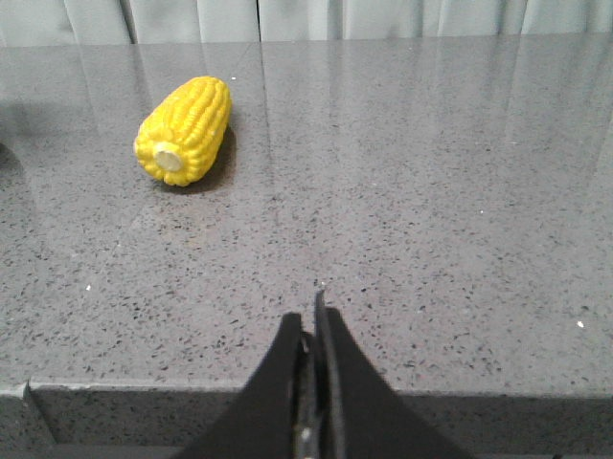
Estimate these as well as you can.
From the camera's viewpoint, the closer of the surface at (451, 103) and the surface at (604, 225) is the surface at (604, 225).
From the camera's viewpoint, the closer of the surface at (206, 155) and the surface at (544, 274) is the surface at (544, 274).
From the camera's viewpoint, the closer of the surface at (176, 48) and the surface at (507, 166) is the surface at (507, 166).
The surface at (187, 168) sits 305 mm from the camera.
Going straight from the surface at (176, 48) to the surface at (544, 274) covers 628 mm.
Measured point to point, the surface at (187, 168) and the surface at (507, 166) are 221 mm apart.
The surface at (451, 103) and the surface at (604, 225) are 220 mm apart.
